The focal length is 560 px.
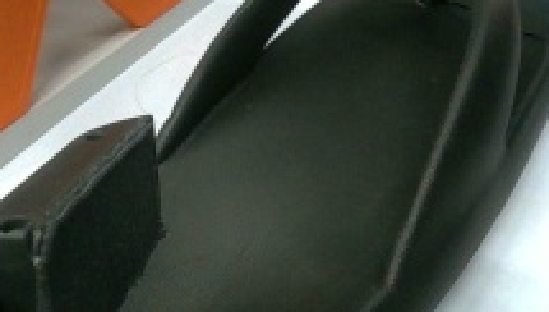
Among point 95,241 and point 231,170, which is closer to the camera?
point 95,241

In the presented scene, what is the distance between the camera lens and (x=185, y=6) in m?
0.287

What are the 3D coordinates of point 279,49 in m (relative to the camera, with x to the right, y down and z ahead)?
(0.003, -0.044, 0.228)

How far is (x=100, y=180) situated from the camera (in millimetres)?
79

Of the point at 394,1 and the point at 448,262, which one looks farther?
the point at 394,1

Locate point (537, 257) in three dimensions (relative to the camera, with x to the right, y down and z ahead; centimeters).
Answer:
(7.9, 3.0, 16.1)

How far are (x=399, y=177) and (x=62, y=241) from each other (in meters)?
0.115

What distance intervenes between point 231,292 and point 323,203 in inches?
1.47

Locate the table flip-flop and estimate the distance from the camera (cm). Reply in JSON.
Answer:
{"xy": [386, 47], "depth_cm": 22.5}

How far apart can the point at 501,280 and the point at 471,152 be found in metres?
0.040

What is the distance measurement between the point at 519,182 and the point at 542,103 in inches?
1.13

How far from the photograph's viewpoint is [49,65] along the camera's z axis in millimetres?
249

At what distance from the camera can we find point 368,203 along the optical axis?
6.23 inches

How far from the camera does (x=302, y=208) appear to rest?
0.160 meters

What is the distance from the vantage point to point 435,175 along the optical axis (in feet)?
0.451

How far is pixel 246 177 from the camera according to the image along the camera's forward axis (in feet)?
0.565

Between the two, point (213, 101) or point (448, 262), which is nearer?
point (448, 262)

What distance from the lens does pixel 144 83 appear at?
248mm
